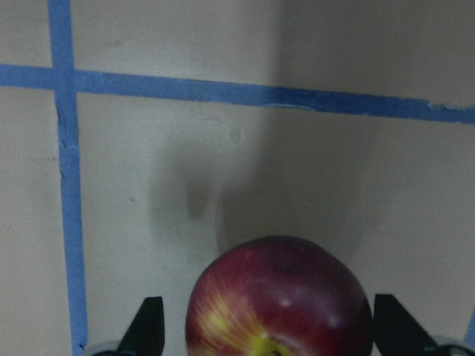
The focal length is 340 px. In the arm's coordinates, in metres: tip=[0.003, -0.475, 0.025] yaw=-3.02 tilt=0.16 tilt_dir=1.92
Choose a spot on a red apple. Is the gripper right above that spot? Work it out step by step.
Red apple: at (276, 297)
Going straight down, the gripper lands at: (266, 302)
Gap right in the picture ≈ 0.002 m
Gap up in the picture ≈ 0.021 m
Picture right, in the arm's axes = (cos(yaw), sin(yaw)) = (cos(-3.02), sin(-3.02)) = (-0.993, -0.121)
Picture up, in the arm's axes = (-sin(yaw), cos(yaw)) = (0.121, -0.993)
Move = gap right * picture right + gap up * picture up = 0.002 * (-0.993, -0.121) + 0.021 * (0.121, -0.993) = (0.001, -0.021) m
Goal = tip + move = (0.003, -0.475) + (0.001, -0.021) = (0.004, -0.496) m
Length of the move = sqrt(0.001^2 + (-0.021)^2) = 0.021 m
Lined up (within 0.02 m)? 0.021 >= 0.02, so no
